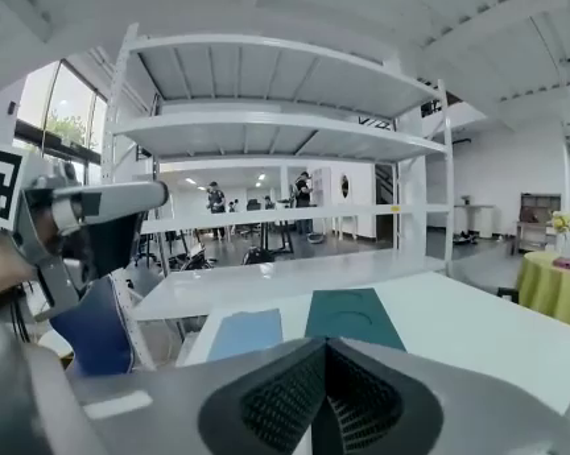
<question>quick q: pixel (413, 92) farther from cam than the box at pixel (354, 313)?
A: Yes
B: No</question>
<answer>A</answer>
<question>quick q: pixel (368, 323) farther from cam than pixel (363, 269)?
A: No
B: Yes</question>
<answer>A</answer>
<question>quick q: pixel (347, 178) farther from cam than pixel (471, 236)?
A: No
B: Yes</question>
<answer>B</answer>
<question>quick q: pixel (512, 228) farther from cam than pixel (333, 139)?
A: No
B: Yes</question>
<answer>B</answer>
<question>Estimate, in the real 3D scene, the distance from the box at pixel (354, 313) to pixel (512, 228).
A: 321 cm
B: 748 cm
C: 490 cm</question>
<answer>C</answer>
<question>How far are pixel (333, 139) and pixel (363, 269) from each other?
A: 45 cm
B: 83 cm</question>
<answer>B</answer>
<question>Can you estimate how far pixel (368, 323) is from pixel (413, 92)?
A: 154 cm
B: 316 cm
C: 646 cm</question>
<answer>A</answer>
